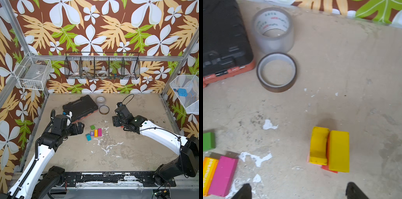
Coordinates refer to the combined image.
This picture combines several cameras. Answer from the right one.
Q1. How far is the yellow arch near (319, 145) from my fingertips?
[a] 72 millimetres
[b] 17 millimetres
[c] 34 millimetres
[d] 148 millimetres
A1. d

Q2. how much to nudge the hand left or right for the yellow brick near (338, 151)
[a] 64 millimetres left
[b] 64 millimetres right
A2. b

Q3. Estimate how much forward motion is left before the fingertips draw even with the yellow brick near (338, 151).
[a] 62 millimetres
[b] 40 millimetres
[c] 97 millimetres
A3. c

